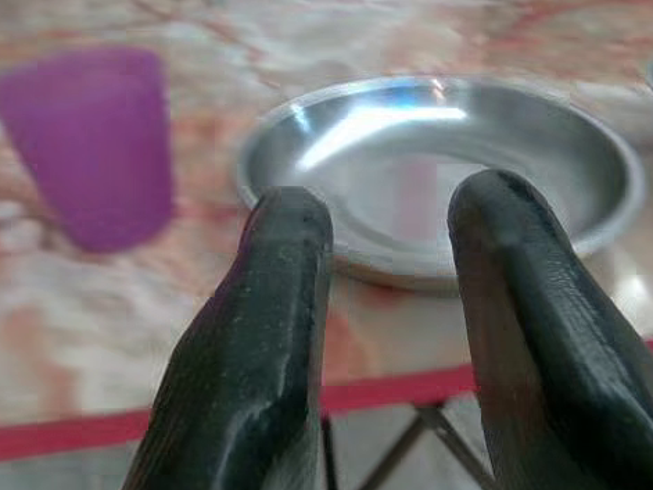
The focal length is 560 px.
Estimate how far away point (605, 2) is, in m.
0.646
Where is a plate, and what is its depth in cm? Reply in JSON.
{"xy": [438, 165], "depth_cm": 31.9}
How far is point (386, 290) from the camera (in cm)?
23.8
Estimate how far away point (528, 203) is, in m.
0.087
